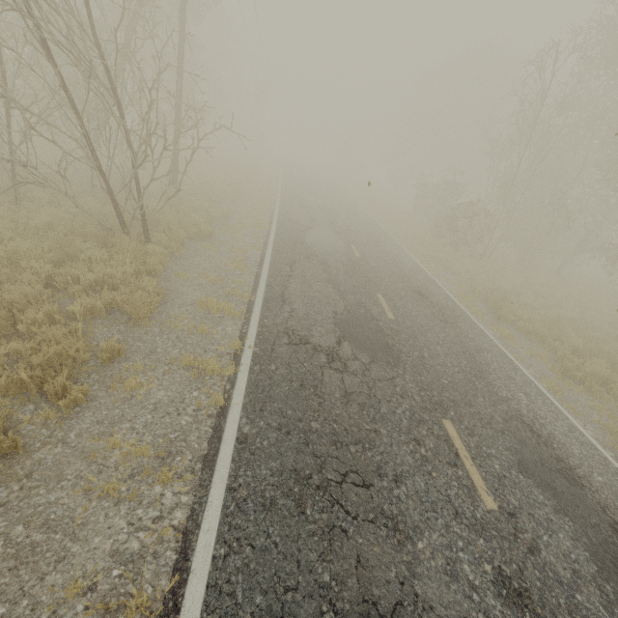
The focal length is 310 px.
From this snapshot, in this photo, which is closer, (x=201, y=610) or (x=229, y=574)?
(x=201, y=610)

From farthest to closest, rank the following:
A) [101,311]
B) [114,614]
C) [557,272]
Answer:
[557,272]
[101,311]
[114,614]

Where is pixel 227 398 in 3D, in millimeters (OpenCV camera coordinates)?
(-1268, 1388, 4801)

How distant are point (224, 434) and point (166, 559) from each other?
1.44m

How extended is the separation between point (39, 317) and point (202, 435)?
3429mm

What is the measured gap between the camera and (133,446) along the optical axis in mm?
3811

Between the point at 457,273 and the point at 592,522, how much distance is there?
12.8 meters

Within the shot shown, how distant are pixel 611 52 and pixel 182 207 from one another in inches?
909

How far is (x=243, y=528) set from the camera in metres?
3.27

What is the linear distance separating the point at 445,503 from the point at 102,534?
398 cm

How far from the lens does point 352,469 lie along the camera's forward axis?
13.6 ft

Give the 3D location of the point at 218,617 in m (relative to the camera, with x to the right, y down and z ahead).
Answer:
(-0.77, 2.65, 2.65)

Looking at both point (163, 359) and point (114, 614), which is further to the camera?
point (163, 359)

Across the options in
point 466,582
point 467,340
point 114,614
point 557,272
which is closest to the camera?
point 114,614

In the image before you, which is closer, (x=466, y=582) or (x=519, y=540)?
(x=466, y=582)

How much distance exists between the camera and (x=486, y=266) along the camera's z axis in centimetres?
1745

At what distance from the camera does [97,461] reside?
3625 mm

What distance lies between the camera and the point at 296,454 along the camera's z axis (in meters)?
4.17

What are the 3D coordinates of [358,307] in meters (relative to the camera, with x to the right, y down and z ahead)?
(1.38, -0.04, 8.57)

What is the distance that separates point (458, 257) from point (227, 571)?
1780 cm

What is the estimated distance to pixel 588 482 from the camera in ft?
17.1

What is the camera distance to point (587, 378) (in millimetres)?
8789

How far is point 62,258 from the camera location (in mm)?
6715
